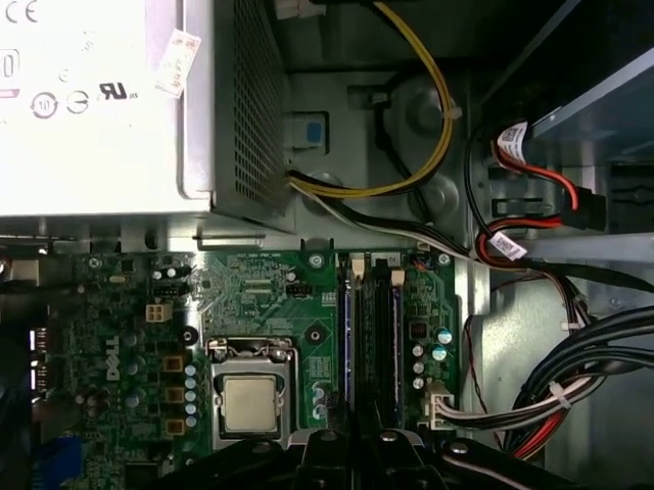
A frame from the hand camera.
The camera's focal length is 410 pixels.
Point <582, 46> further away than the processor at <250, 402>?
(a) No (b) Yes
a
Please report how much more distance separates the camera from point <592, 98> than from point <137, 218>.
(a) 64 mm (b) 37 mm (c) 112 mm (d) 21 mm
d
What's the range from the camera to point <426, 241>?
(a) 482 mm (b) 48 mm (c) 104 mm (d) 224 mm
d
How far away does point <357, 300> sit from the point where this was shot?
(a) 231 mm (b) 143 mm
a
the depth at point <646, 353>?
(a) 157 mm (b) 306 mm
a
